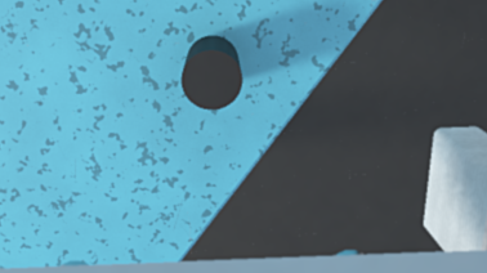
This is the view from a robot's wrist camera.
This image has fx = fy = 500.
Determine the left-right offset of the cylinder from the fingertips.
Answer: For the cylinder: 0.3 centimeters right.
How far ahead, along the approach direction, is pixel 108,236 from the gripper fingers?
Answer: Roughly 15.7 centimeters.
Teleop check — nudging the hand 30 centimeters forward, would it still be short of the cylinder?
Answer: nope
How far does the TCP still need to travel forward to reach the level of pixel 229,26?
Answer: 15.6 centimeters forward.
